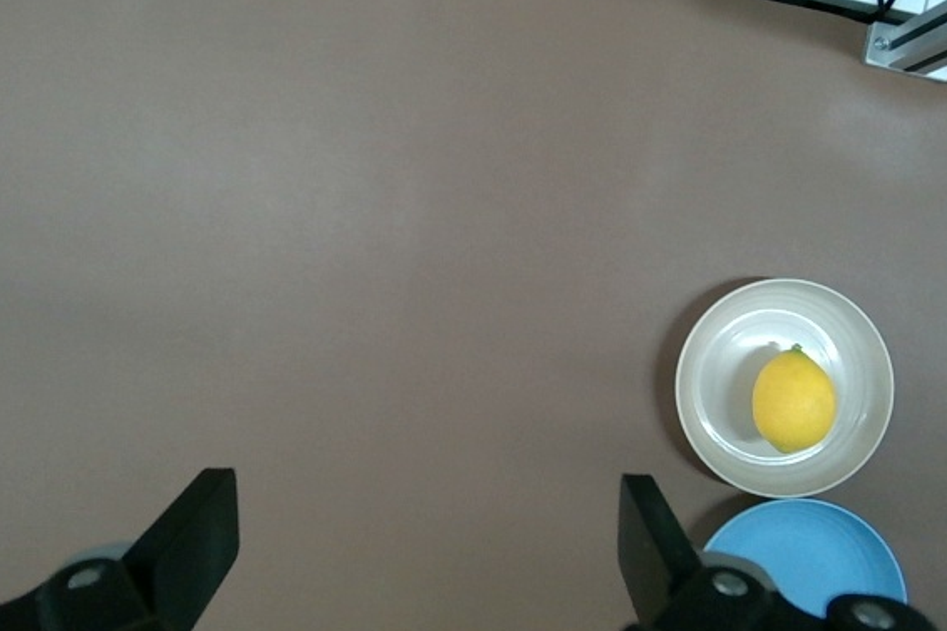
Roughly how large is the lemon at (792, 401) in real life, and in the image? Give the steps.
True size ≈ 7.2 cm
Edge pixels: (758, 428), (826, 376)
Size in the image = √((826 − 758)² + (428 − 376)²) = 86 px
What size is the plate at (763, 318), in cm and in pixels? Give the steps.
True size ≈ 19.7 cm
Edge pixels: (784, 280), (784, 496)
Size in the image = 496 − 280 = 216 px
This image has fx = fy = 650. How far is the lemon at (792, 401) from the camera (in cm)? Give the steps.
Distance from the camera = focal length × true size ÷ size in the image = 650 × 7.2 ÷ 86 = 54.4 cm
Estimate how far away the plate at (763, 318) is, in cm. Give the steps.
Distance from the camera = focal length × true size ÷ size in the image = 650 × 19.7 ÷ 216 = 59.3 cm
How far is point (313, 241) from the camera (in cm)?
61.0
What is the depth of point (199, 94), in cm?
61.2
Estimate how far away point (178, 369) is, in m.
0.606
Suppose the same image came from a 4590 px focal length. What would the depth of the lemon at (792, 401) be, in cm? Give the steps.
Distance from the camera = focal length × true size ÷ size in the image = 4590 × 7.2 ÷ 86 = 384.3 cm
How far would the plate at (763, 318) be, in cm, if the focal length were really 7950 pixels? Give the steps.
Distance from the camera = focal length × true size ÷ size in the image = 7950 × 19.7 ÷ 216 = 725.1 cm
